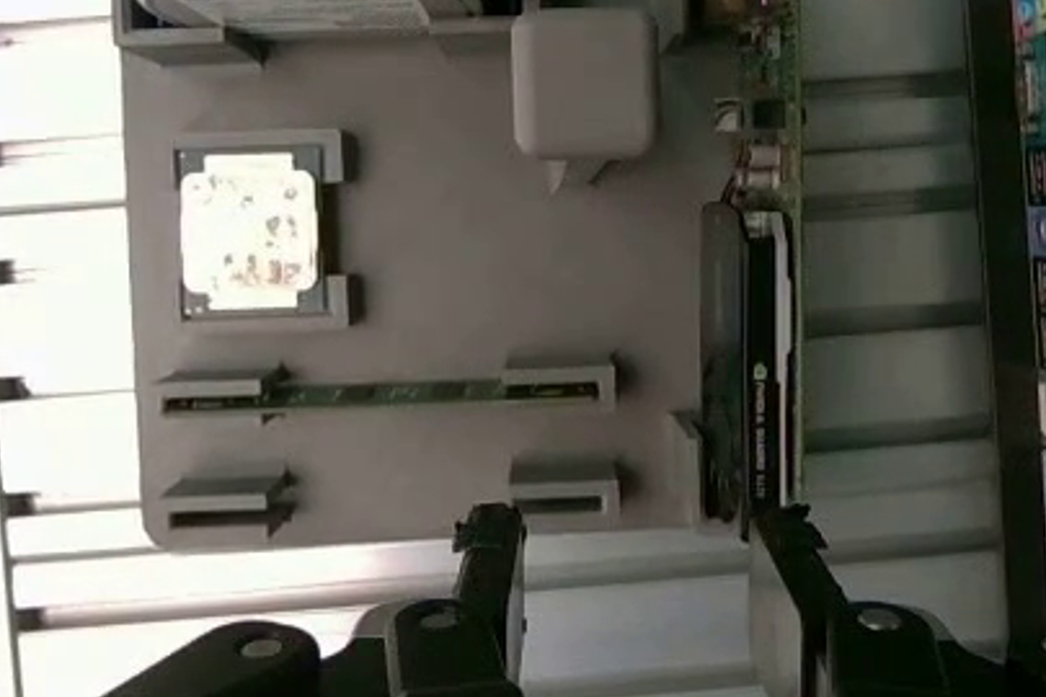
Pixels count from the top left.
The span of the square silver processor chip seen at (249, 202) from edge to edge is 4cm.
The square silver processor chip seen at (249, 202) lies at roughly 33cm from the camera.
